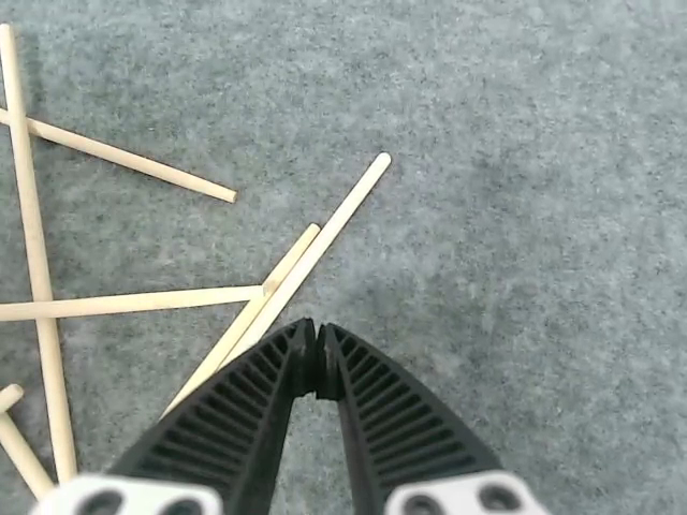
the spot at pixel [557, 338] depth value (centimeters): 17.2
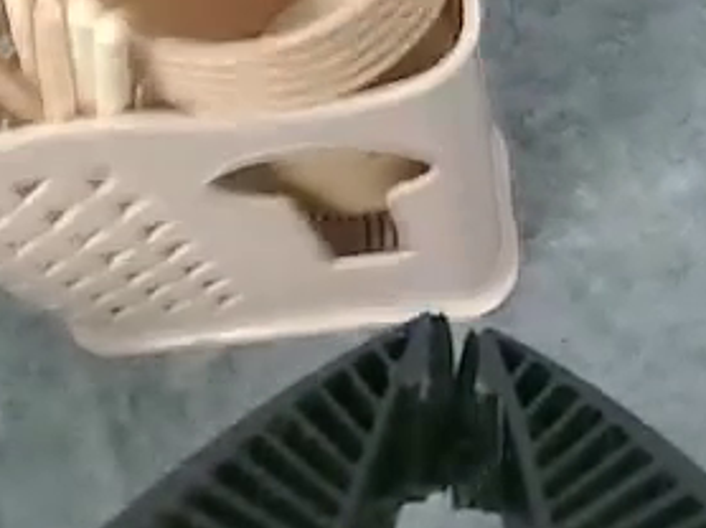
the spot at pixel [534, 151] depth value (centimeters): 37.5
